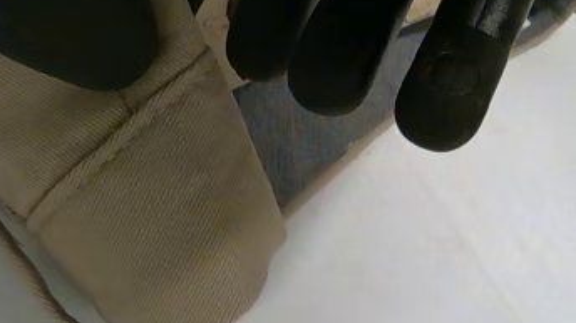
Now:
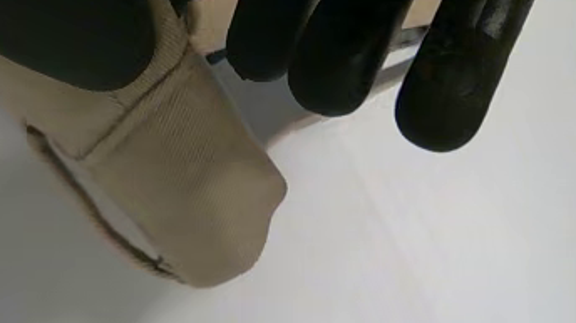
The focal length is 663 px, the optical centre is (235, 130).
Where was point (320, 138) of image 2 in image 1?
[386, 159]
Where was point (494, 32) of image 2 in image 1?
on the gripper
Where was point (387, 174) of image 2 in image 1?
[472, 199]
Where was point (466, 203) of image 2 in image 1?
[571, 229]
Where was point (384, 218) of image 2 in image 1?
[477, 258]
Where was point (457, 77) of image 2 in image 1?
on the gripper
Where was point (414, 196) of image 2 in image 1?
[509, 225]
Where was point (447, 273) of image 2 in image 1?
out of view
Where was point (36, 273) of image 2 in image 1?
out of view
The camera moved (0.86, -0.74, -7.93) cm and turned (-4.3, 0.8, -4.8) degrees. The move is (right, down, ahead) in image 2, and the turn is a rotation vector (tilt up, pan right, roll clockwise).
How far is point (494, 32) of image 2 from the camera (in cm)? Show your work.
Match in image 1: it moves with the camera, so can't triangulate
Depth by eye ~ 11.1 cm
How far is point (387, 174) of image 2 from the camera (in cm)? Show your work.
Match in image 1: (472, 199)
Lens distortion: small
Corrected for the turn = (472, 199) rotated by (4.3, -0.8, 4.8) degrees = (456, 168)
Disparity in x = 456 - 387 = 69 px
Pixels from centre = 456 - 235 = 221 px
Depth = (focal length * move right - pixels from centre * move ahead) / disparity = (663 * 0.86 - 221 * (-7.93)) / 69 = (570.18 - (-1752.53)) / 69 = 2322.71 / 69 = 33.7 cm
